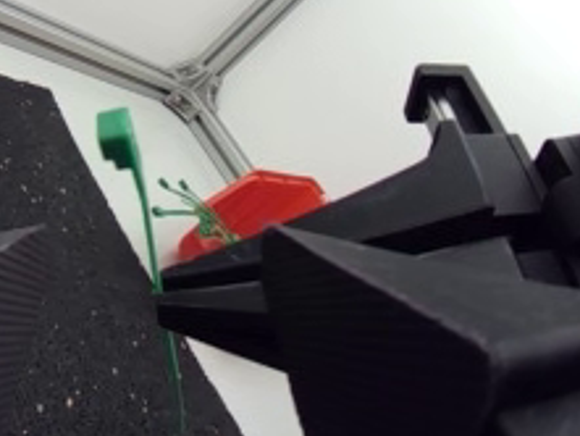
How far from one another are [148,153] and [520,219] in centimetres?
64.5

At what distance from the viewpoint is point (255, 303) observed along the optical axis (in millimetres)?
125

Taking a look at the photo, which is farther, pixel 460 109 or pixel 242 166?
pixel 242 166

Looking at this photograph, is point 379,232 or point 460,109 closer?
point 379,232

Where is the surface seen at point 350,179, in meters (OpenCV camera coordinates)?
(0.089, -0.053, 0.872)

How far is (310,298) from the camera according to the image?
0.294 ft

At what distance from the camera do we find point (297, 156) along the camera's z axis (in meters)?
0.90

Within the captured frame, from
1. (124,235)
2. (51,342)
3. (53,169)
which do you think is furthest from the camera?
(124,235)

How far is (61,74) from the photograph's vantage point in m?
0.67

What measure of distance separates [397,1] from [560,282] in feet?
2.62

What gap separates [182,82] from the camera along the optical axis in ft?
2.97

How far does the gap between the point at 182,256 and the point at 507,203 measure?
0.51 m

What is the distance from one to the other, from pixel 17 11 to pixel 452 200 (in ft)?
1.98

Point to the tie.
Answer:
(119,140)

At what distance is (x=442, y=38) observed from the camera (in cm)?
82.3

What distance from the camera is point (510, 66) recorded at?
788mm

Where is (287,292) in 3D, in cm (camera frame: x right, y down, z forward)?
(0.0, 1.2, 9.8)

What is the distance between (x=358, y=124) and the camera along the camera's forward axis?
0.87 m
